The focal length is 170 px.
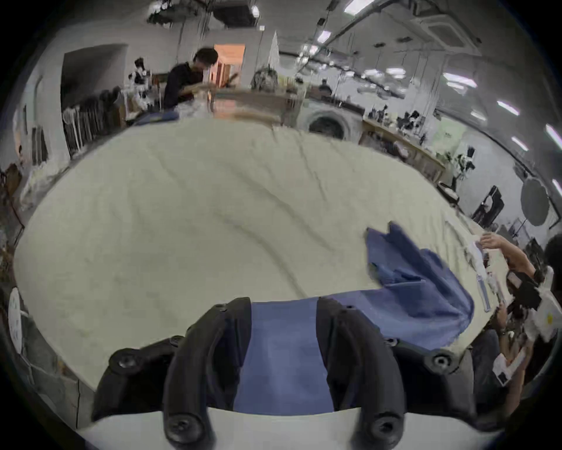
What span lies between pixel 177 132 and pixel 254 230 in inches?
24.40

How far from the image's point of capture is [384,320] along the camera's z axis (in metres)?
0.17

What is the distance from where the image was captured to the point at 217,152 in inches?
18.13

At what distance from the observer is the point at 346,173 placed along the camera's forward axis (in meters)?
0.54

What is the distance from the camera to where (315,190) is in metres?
0.41

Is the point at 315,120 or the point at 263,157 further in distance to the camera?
the point at 315,120

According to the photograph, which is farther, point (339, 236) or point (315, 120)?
point (315, 120)

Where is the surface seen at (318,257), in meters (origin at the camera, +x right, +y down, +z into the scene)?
(0.064, 0.053, 0.275)

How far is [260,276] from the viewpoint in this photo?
9.15 inches

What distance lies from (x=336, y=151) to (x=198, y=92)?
1349 millimetres

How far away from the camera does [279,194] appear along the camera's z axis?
1.207 ft

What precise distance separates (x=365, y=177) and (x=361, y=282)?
1.484 feet

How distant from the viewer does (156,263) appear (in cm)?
20.5

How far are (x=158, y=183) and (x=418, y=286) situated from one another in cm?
57.7

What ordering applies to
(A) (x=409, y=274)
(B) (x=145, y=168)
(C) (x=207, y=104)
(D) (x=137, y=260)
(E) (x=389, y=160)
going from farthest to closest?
(C) (x=207, y=104) → (E) (x=389, y=160) → (B) (x=145, y=168) → (A) (x=409, y=274) → (D) (x=137, y=260)

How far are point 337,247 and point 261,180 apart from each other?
23.5 cm

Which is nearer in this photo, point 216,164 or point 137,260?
point 137,260

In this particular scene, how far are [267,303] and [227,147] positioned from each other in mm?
492

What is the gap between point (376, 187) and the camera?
0.53 m

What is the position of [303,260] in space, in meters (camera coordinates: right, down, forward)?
(0.037, 0.056, 0.265)

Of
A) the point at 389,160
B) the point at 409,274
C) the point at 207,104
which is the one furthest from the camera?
the point at 207,104

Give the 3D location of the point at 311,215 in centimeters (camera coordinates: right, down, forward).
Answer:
(6.2, -2.2, 34.3)

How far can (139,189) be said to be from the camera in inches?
11.51
